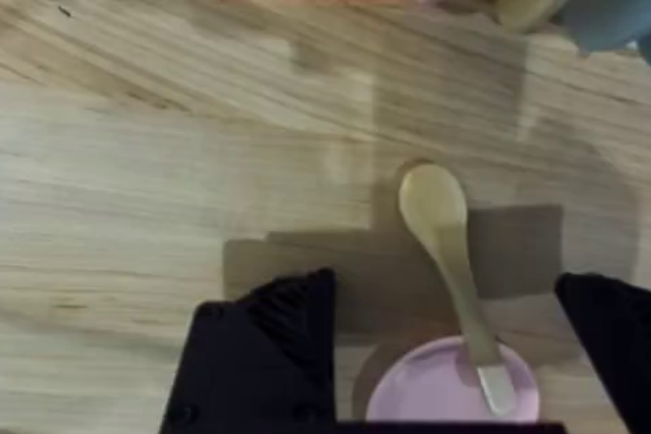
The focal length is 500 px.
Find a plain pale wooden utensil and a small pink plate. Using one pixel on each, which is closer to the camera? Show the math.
Plain pale wooden utensil: at (430, 192), depth: about 19.9 cm
Small pink plate: at (427, 390), depth: about 22.3 cm
Compare the depths: 19.9 < 22.3
Answer: plain pale wooden utensil
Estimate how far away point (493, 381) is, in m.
0.213
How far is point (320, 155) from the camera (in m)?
0.192
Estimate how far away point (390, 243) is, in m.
0.207
